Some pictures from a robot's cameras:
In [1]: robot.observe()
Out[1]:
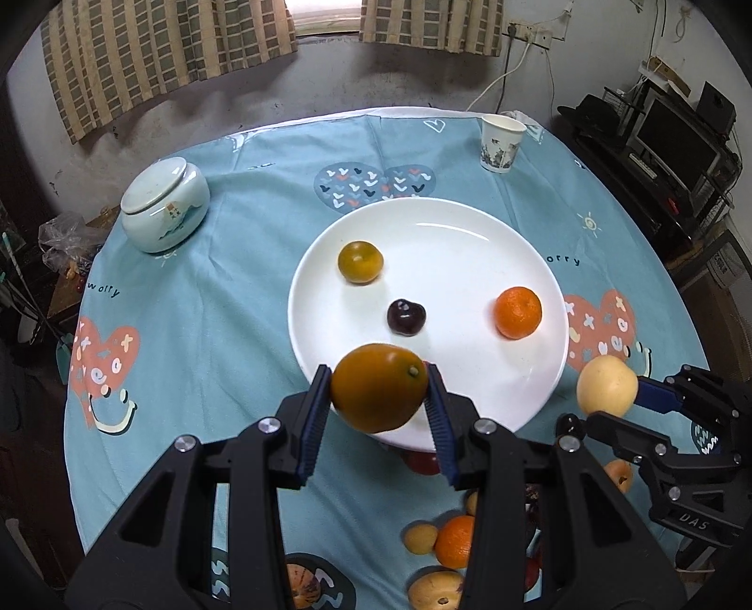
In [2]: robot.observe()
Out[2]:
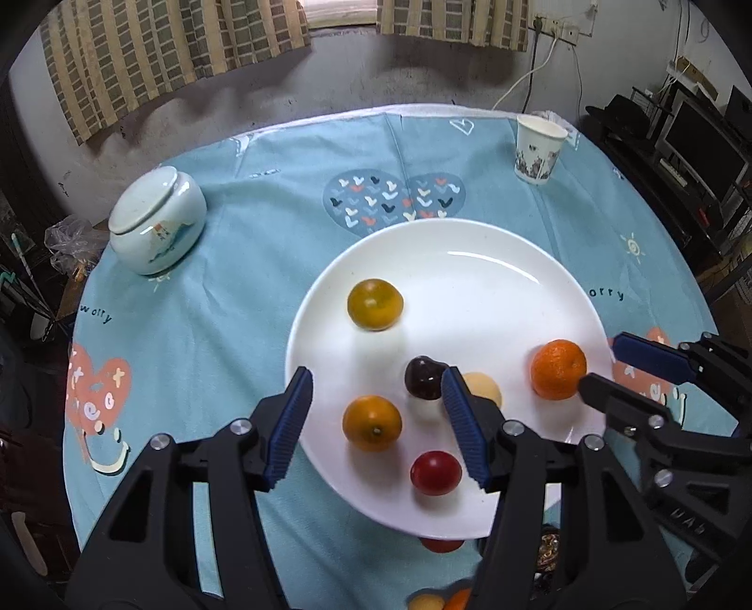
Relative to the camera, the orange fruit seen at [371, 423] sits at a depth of 6.1 inches.
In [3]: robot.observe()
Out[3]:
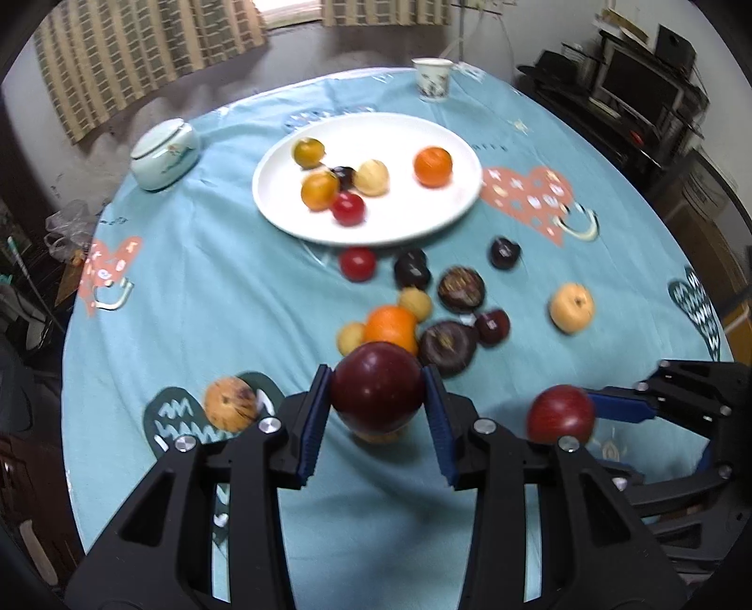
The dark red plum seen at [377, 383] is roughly 1.5 inches across.
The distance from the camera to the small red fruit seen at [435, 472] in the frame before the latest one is 5.9 inches.
